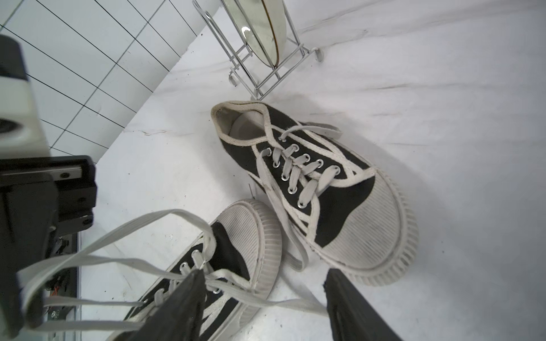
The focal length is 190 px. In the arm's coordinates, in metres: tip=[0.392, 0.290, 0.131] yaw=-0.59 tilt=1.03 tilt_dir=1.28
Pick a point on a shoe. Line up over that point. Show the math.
Shoe: at (344, 205)
Going straight down, the gripper lands at: (318, 281)
Gap right in the picture ≈ 0.038 m
Gap up in the picture ≈ 0.053 m
Picture right, in the arm's axes = (cos(yaw), sin(yaw)) = (cos(-0.59), sin(-0.59)) = (0.831, -0.556)
Picture up, in the arm's axes = (-sin(yaw), cos(yaw)) = (0.556, 0.831)
Move = gap right × picture right + gap up × picture up = 0.038 × (0.831, -0.556) + 0.053 × (0.556, 0.831) = (0.061, 0.023) m
Target = tip + move = (0.392, 0.290) + (0.061, 0.023) = (0.453, 0.313) m
Length of the move = √(0.061² + 0.023²) = 0.065 m
Lined up before moving (within 0.02 m)? 0.065 ≥ 0.02, so no
